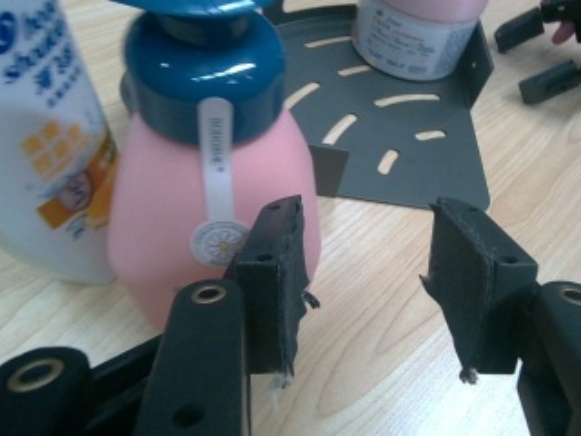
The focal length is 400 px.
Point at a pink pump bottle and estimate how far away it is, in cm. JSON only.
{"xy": [411, 31], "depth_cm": 27.7}
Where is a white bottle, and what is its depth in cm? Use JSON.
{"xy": [31, 149], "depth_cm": 11.5}
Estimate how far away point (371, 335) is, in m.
0.192
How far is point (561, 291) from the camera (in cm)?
7.0
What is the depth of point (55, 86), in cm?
11.4
